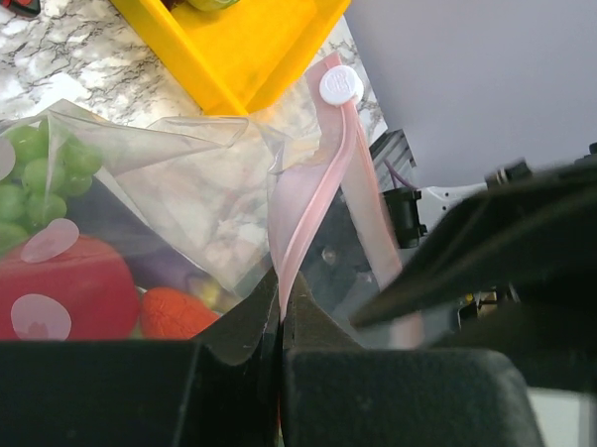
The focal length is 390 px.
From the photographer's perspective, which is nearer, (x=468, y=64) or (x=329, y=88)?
(x=329, y=88)

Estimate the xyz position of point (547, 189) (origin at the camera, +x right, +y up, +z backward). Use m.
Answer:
(0.086, 0.012, -0.133)

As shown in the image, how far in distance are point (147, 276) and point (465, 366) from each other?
0.230 m

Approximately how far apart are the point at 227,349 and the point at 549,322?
128 millimetres

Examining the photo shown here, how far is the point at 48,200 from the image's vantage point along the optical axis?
25.4 centimetres

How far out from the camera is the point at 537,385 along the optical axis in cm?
13.1

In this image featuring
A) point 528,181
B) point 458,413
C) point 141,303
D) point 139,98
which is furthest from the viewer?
point 139,98

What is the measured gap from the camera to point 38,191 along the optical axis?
25.6cm

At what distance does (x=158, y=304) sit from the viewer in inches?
8.73

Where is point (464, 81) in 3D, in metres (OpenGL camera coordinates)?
(0.315, 0.269, -0.734)

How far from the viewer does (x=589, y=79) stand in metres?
0.636

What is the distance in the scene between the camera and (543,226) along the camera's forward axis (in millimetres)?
116

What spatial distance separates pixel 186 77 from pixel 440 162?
1.980 ft

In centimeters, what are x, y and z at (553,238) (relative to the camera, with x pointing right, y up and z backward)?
(7.7, -0.4, -11.5)

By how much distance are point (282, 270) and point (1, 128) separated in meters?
0.304

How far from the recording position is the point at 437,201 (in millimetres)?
521

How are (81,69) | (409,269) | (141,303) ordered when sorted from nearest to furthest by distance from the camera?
(409,269), (141,303), (81,69)

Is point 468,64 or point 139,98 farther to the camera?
point 468,64

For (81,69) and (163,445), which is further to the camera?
(81,69)

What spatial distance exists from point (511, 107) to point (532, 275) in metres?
0.715

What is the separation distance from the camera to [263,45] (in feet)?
1.819

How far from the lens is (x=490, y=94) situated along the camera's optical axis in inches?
28.50

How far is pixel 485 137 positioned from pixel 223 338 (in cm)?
81.6
